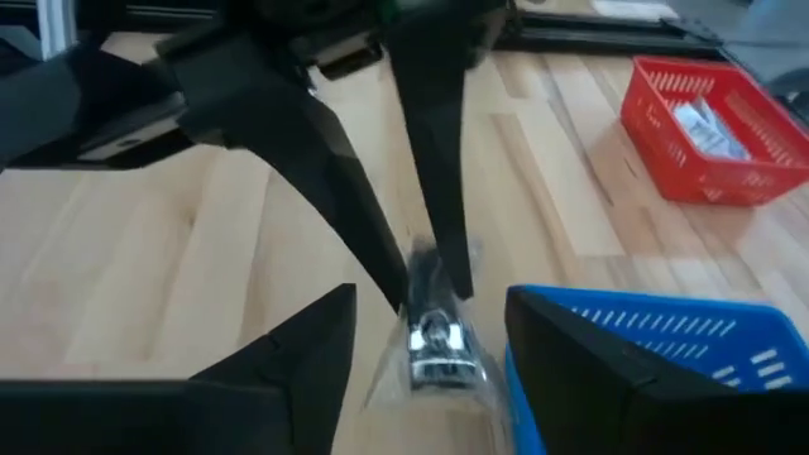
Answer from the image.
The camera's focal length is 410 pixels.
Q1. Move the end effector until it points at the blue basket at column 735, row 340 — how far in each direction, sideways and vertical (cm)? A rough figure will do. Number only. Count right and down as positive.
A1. [+18, +9]

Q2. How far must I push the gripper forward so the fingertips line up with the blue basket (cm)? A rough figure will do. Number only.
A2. 10

